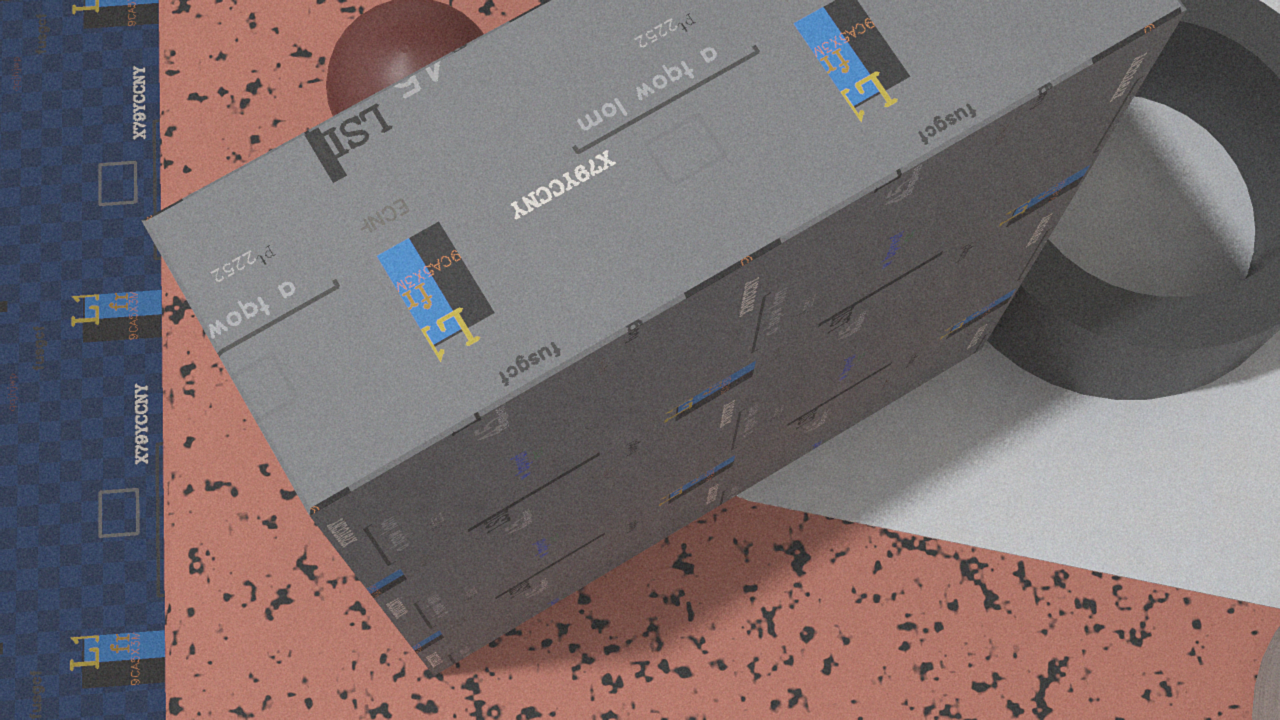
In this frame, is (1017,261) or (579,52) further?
(1017,261)

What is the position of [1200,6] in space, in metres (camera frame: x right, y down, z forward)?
(0.146, -0.092, 0.511)

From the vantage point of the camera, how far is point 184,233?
0.324m

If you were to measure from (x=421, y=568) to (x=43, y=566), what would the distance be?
1.158 m

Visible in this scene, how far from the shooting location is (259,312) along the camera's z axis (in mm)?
320

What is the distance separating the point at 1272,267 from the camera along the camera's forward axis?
1.611 feet

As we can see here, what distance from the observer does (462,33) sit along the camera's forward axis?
516 millimetres

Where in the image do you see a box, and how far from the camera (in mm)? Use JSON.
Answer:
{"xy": [634, 268], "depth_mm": 323}

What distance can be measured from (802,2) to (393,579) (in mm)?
138

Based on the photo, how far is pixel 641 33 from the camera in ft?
1.097

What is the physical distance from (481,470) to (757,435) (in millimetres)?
129

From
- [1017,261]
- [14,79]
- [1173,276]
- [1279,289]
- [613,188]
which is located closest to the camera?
[613,188]

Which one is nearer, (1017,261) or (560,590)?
(1017,261)

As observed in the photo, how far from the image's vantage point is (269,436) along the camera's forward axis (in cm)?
31.4

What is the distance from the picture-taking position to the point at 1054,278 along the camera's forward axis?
0.490 meters

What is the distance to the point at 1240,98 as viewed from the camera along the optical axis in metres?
0.527

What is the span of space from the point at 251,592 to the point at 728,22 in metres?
0.246

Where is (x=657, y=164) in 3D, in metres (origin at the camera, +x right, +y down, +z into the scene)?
(0.003, -0.033, 0.328)
